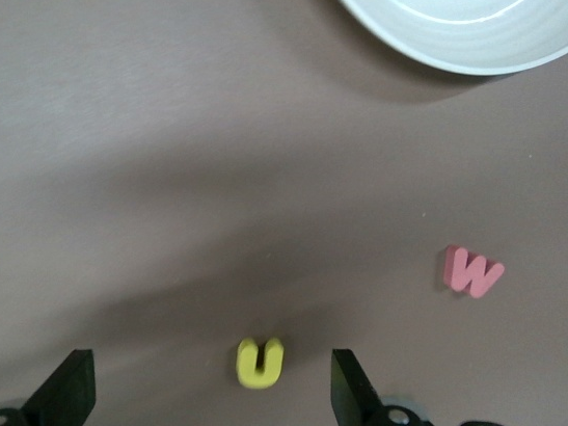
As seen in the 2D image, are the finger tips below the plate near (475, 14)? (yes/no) yes
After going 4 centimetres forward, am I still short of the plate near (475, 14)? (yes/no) yes
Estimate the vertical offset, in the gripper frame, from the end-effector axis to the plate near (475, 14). up by 15.6 centimetres
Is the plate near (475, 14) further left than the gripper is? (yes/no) no
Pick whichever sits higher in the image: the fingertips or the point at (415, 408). the fingertips
